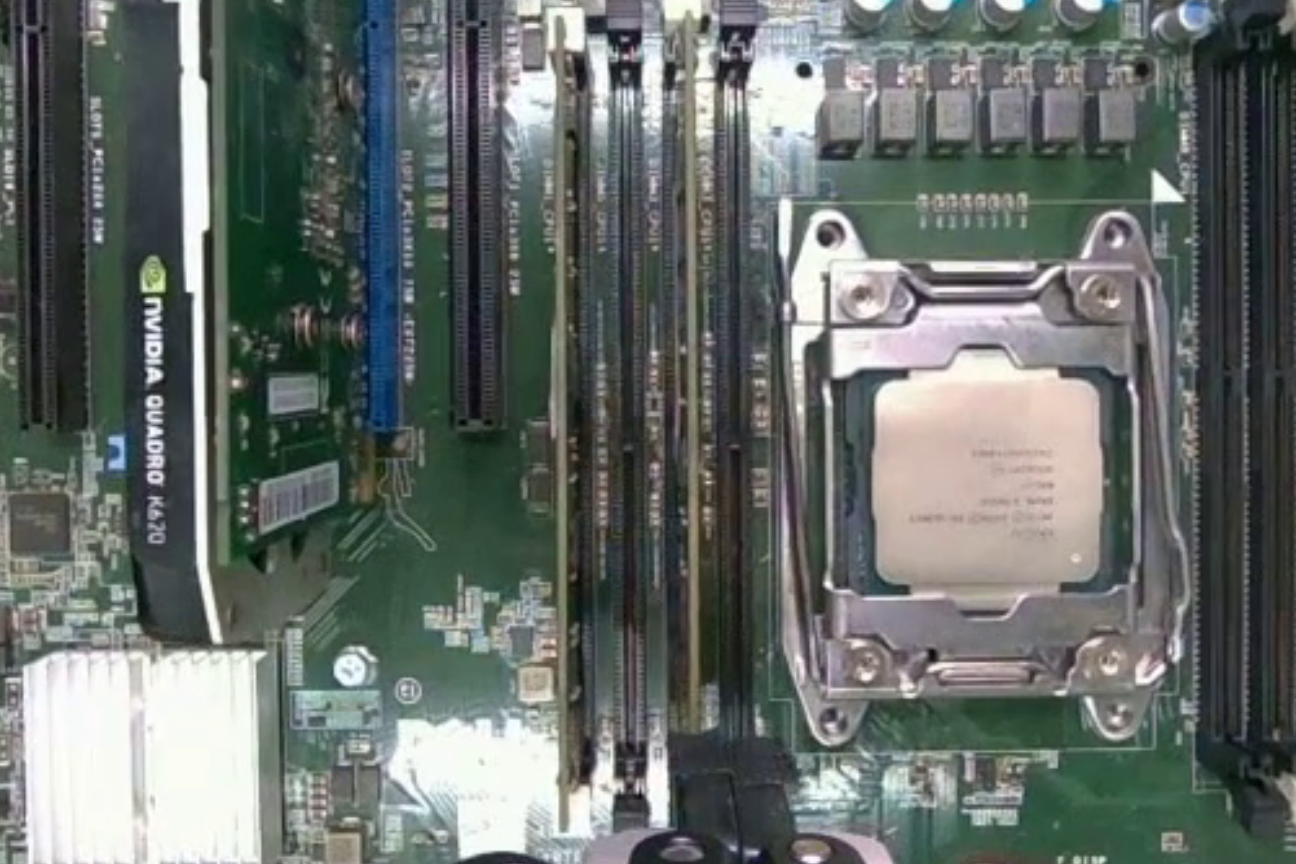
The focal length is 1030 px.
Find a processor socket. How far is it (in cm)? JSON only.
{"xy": [981, 482], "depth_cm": 19.2}
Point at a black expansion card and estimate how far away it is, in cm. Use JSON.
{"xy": [164, 350], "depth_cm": 12.9}
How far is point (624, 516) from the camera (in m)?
0.196
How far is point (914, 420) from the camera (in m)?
0.192
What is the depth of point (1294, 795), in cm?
18.4
